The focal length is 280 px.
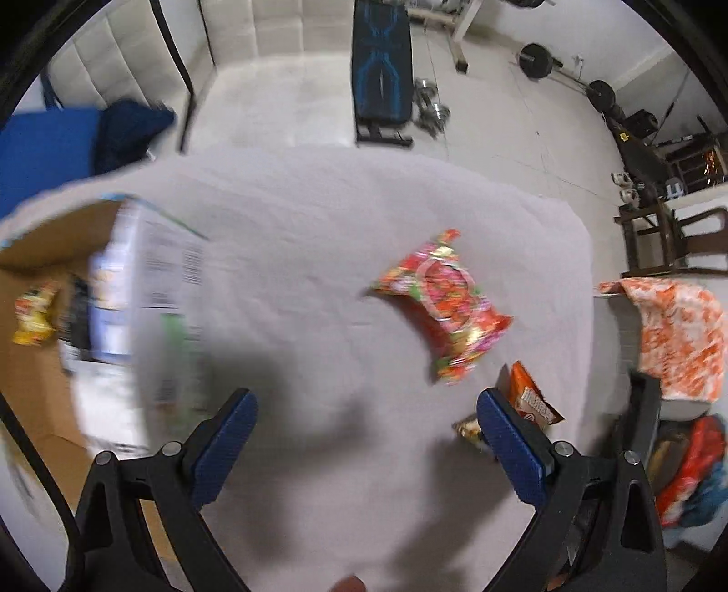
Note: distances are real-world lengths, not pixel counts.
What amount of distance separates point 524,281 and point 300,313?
25.7 centimetres

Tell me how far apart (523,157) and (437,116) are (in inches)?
20.96

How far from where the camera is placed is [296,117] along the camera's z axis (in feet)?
1.742

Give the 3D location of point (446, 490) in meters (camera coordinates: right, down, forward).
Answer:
(0.098, 0.221, 0.282)

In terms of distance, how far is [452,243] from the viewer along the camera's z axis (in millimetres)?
281

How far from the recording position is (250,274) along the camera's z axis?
258 mm

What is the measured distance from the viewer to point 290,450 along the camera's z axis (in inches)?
10.24

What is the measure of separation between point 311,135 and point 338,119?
0.263 ft

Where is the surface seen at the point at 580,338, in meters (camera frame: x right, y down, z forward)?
(0.310, 0.040, 0.317)

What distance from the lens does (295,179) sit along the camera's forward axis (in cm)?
25.9

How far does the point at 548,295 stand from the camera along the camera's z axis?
303 millimetres

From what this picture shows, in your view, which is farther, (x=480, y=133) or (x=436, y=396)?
(x=480, y=133)

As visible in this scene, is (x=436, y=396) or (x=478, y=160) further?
(x=478, y=160)

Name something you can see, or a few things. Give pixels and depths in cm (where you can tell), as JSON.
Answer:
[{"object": "white-covered table", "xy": [318, 218], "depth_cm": 26.4}, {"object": "cardboard box", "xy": [118, 291]}, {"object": "yellow packet", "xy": [36, 312]}, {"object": "orange patterned cloth", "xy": [673, 332]}, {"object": "weight bench", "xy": [381, 68]}]

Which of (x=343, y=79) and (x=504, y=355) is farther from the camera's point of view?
(x=343, y=79)

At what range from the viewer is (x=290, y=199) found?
0.259 metres

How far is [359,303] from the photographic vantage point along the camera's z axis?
272 millimetres

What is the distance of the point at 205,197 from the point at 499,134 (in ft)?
4.665
